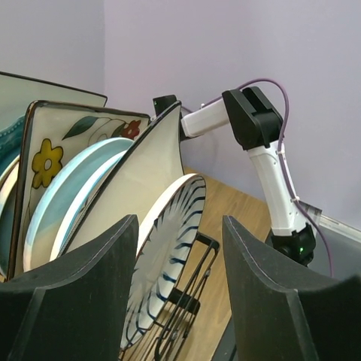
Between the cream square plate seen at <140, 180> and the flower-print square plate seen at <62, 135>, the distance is 0.09 m.
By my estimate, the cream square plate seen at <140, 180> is 0.28 m from the camera.
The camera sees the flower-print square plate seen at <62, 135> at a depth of 0.29 m.
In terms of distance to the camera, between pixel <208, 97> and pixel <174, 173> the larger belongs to pixel <208, 97>.
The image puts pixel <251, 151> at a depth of 0.60 m.
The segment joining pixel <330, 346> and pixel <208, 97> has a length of 0.89 m.
